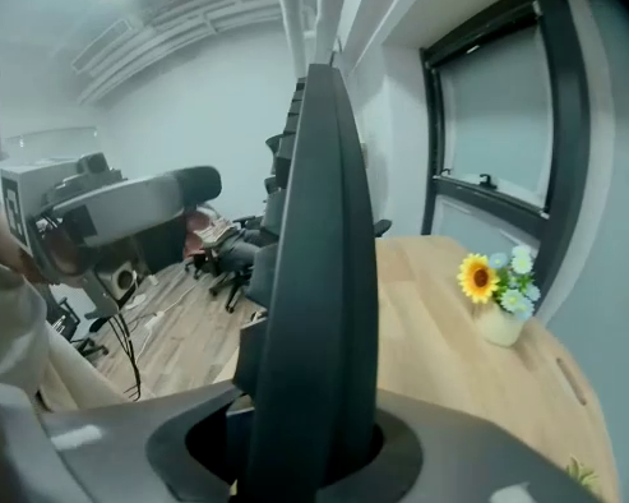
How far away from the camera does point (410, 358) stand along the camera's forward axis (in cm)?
30.4

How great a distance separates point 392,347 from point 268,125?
2323 millimetres

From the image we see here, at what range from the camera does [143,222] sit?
7.7cm

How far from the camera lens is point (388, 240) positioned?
30.26 inches

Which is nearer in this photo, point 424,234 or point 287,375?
point 287,375

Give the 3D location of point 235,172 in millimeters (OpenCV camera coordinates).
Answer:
(-925, -976, 2169)

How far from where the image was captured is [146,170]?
6.860 feet

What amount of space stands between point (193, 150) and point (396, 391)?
112.07 inches

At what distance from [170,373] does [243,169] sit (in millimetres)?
2225

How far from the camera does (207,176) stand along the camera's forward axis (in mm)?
107

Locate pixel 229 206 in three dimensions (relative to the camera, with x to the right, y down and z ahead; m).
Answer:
(-1.077, -0.608, 2.323)

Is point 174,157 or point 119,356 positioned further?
point 174,157

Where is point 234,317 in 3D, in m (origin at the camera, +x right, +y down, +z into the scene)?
(-0.709, 0.575, 1.537)

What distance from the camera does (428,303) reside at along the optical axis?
429 millimetres

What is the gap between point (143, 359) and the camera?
43.30 inches

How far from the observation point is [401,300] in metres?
0.449

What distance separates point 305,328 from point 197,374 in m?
1.523

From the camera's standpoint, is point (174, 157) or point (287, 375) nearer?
point (287, 375)

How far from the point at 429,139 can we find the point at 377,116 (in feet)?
1.373

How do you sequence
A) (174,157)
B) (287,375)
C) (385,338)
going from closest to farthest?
(287,375) → (385,338) → (174,157)

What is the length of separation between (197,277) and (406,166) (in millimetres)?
2564

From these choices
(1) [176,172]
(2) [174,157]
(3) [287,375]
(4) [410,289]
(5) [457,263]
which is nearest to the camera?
(3) [287,375]

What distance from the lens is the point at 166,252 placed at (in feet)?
0.454
